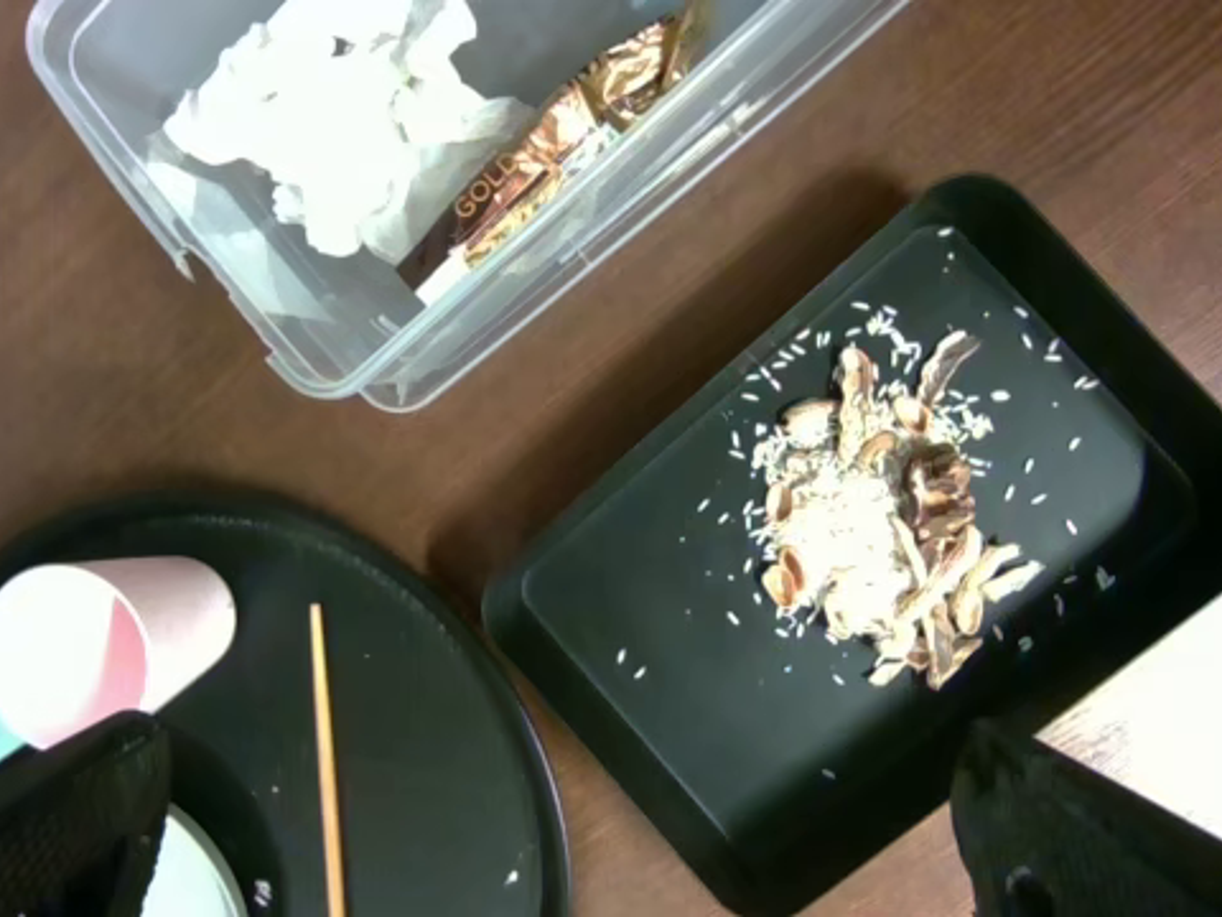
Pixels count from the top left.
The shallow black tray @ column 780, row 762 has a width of 190 millimetres.
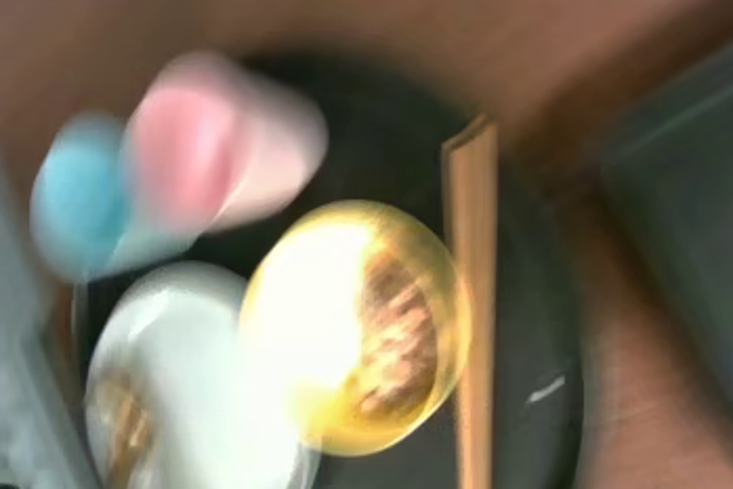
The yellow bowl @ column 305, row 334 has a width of 124 millimetres.
